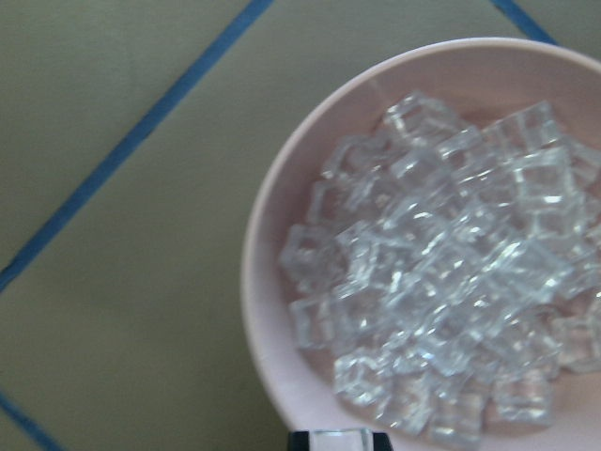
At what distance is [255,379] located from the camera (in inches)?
10.77

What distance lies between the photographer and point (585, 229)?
0.708 ft

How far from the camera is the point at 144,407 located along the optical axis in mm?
275

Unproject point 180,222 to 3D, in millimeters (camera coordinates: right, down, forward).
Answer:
(-76, -1, 273)

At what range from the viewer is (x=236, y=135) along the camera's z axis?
0.890ft

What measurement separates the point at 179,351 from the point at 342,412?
114mm

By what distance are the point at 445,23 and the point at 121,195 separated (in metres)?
0.229

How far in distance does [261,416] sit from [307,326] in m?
0.090

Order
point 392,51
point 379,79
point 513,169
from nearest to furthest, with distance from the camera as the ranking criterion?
point 379,79 < point 513,169 < point 392,51

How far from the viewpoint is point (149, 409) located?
0.275 meters

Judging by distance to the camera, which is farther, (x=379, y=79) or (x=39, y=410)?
(x=39, y=410)

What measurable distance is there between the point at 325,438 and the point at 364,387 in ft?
0.308

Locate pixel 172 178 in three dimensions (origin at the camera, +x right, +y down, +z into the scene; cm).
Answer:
(-8.1, -2.8, 27.2)

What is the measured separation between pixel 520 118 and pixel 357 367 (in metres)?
0.147

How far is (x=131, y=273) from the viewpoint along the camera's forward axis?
10.77 inches

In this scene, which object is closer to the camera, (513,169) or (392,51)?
(513,169)

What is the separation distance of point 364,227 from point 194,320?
12.7 centimetres

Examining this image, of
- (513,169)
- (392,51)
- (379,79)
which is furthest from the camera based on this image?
(392,51)

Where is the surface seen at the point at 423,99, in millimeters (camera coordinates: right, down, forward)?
(59, -60, 208)

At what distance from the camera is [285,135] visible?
0.271 meters

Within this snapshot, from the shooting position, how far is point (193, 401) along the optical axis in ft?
0.901

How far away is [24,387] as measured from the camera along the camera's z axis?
276mm

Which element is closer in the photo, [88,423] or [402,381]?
[402,381]
